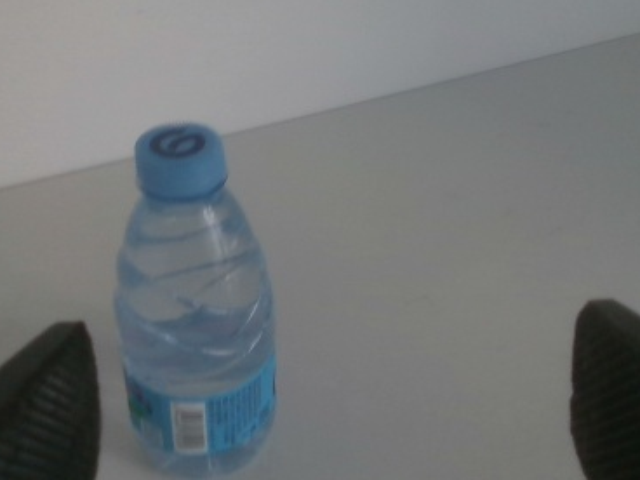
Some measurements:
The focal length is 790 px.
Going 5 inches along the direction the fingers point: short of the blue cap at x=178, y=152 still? Yep.
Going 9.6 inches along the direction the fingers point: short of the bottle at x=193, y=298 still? Nope.
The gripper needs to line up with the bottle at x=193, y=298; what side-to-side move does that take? 1.9 inches left.
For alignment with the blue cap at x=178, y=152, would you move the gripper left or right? Left.
